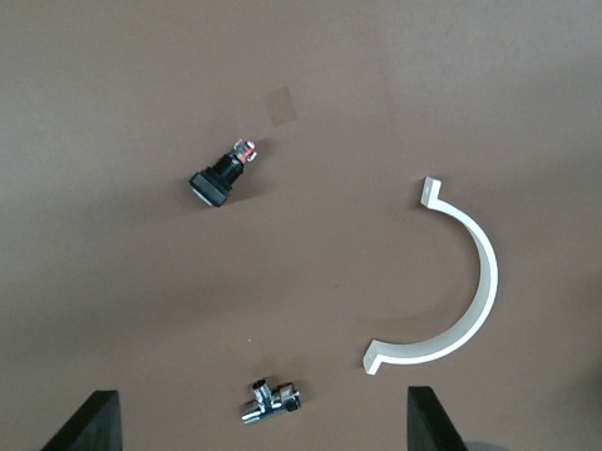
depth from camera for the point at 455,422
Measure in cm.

Roughly 50.4 cm from the viewpoint.

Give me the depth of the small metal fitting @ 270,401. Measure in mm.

I'd estimate 476 mm.

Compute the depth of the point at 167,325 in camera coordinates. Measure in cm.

Close to 47.0 cm.

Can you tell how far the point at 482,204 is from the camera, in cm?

The depth is 45.3 cm.

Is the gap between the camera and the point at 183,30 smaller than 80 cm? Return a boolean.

True

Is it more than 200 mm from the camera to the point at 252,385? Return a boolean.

True

